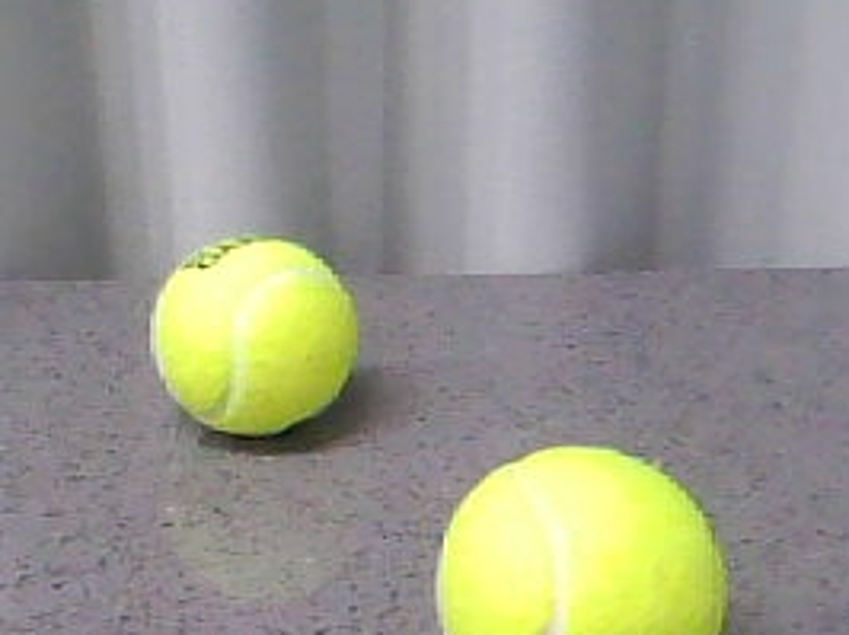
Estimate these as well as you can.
Query: is the yellow ball located at 253,317 thinner than 10 cm across
Result: yes
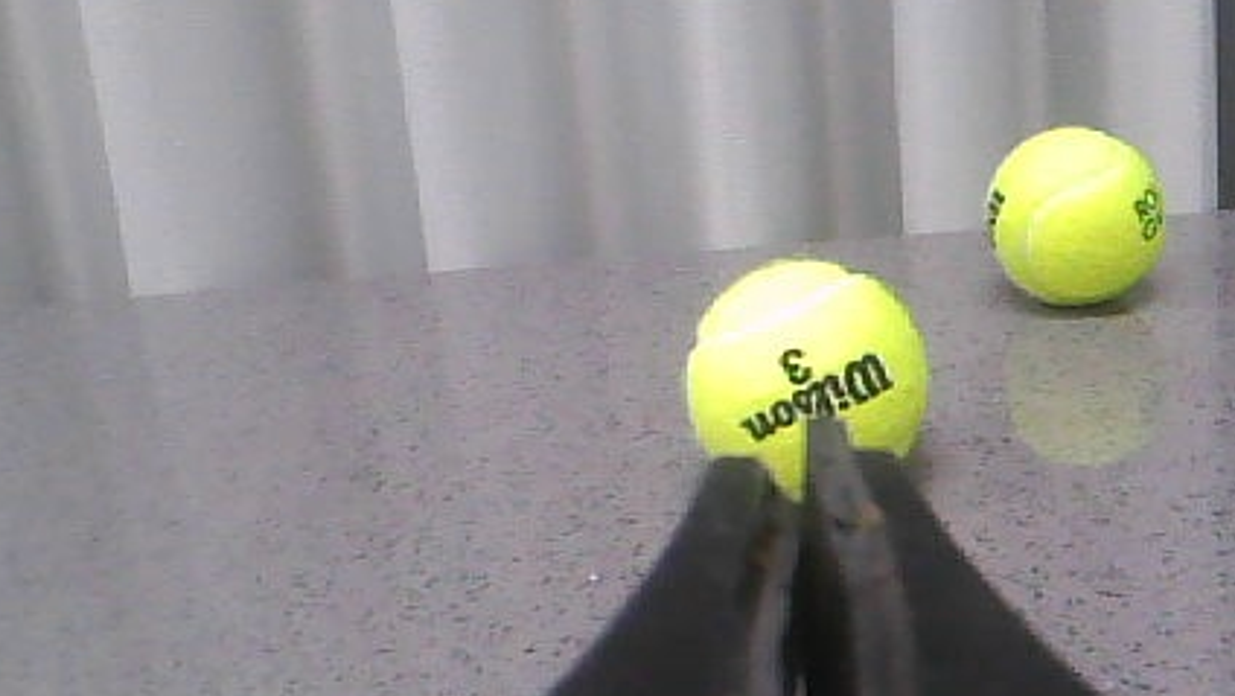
Query: is the tennis ball located at 1073,199 thinner than 3 cm across
Result: no
